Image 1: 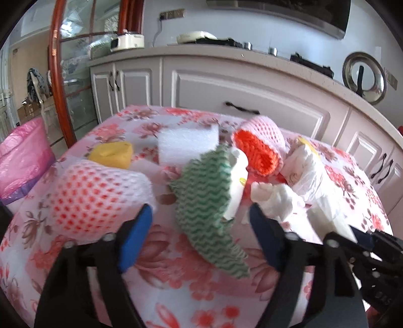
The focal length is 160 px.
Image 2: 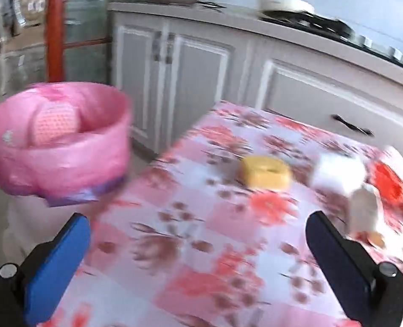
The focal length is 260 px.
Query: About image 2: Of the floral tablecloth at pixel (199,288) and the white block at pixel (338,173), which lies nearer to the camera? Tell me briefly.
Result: The floral tablecloth is closer to the camera.
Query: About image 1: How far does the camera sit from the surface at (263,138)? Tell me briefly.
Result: It's roughly 201 mm from the lens.
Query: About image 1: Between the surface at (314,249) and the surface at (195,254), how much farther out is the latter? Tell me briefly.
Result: 74 mm.
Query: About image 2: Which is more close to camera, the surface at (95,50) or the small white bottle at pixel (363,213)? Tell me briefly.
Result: The small white bottle at pixel (363,213).
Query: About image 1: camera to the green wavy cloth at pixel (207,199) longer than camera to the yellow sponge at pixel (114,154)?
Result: nope
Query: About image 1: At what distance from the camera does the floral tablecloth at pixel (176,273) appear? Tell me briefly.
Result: That's 119 mm.
